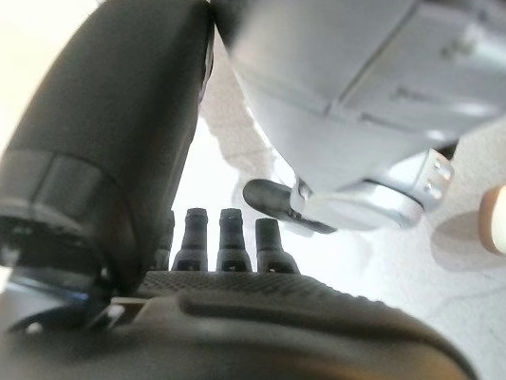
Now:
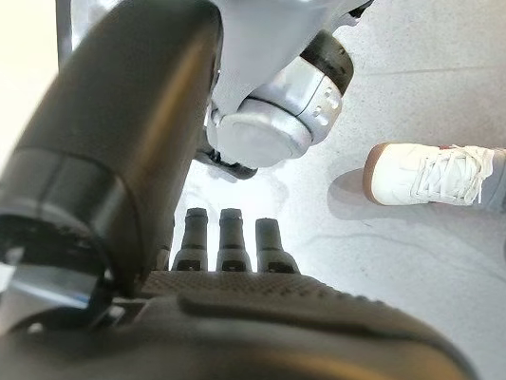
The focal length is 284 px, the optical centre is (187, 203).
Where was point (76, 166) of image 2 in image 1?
on the gripper
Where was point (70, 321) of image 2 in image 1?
on the gripper
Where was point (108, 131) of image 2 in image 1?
on the gripper
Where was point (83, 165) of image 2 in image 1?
on the gripper
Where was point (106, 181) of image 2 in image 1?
on the gripper
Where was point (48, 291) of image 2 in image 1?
moved
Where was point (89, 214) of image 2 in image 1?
on the gripper
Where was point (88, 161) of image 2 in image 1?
on the gripper
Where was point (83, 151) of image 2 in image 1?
on the gripper
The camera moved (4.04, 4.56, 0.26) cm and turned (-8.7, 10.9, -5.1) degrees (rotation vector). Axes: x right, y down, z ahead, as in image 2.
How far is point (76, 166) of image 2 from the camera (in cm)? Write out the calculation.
Match in image 1: it moves with the camera, so can't triangulate
Depth by eye ≈ 5.1 cm
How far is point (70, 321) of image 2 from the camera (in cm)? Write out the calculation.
Match in image 1: it moves with the camera, so can't triangulate
Depth by eye ≈ 5.7 cm
